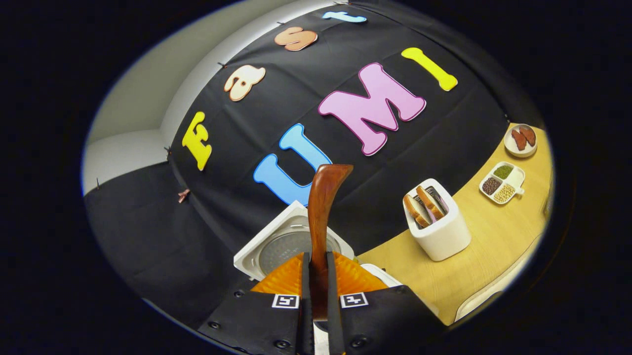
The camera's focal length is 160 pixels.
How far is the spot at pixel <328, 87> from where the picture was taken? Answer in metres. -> 0.516
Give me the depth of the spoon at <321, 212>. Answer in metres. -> 0.111
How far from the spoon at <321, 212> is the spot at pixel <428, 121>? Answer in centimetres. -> 62.3
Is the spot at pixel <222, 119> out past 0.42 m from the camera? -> yes
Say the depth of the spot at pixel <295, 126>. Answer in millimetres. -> 585
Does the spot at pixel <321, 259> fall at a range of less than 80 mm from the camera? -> no
